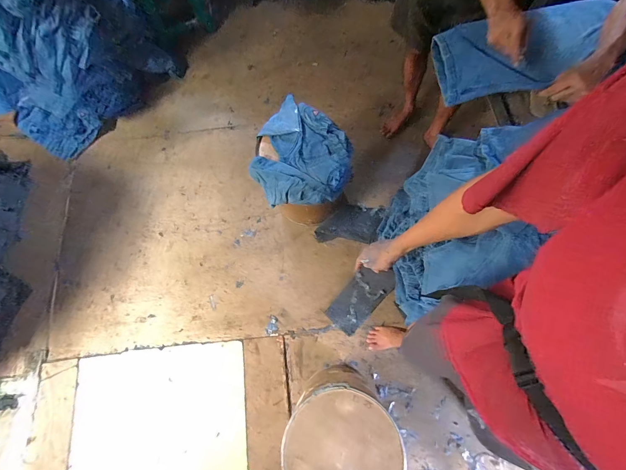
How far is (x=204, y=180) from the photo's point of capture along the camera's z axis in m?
1.739

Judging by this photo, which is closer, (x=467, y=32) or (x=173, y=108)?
(x=467, y=32)

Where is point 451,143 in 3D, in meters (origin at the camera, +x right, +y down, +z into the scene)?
(0.537, -0.355, 1.146)

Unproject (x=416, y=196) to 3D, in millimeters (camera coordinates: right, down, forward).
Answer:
(418, -156, 1199)

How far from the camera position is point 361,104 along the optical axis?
1.970 meters

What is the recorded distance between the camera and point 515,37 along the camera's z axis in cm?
69.5

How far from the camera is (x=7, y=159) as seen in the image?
175.4cm

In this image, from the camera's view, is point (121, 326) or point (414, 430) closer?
point (414, 430)

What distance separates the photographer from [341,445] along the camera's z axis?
2.858 ft

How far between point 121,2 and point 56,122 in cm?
77.8

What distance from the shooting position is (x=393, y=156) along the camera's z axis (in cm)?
192.8

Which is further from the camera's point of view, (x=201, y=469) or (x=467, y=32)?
(x=201, y=469)

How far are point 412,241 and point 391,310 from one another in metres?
0.960

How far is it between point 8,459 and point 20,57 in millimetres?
1882

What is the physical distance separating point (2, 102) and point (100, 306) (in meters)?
1.282

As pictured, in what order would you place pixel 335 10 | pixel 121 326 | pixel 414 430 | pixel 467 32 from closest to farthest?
pixel 467 32
pixel 414 430
pixel 121 326
pixel 335 10

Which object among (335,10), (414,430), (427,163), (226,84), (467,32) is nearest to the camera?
(467,32)

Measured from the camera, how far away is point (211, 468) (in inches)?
49.50

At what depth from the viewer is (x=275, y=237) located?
158.6 cm

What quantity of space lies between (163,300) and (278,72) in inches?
66.07

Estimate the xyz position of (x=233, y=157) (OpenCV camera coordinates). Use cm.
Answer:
(-48.3, -47.1, 178.0)

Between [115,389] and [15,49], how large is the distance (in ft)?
5.589

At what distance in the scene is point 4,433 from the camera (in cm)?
132.2
